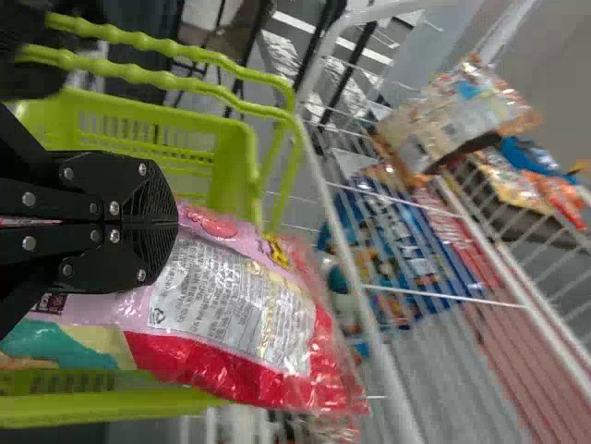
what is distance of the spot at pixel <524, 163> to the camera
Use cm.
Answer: About 148.9 cm.
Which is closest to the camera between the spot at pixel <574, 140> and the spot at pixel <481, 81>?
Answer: The spot at pixel <481, 81>.
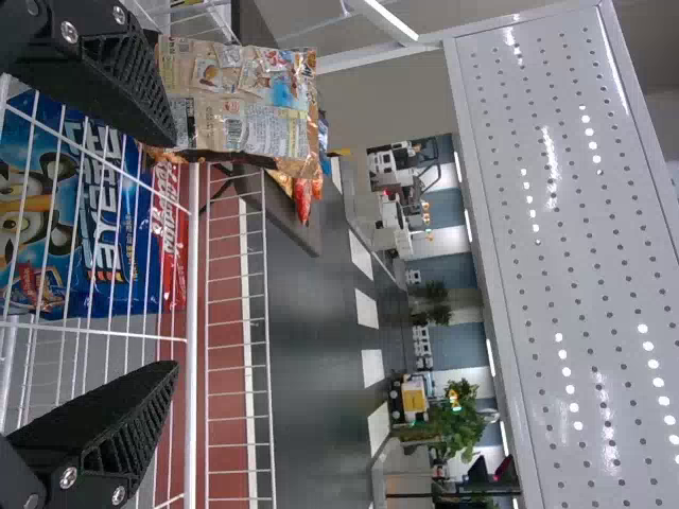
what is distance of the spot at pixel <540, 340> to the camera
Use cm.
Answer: About 40.3 cm.
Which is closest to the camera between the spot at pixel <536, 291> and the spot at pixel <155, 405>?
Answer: The spot at pixel <155, 405>.
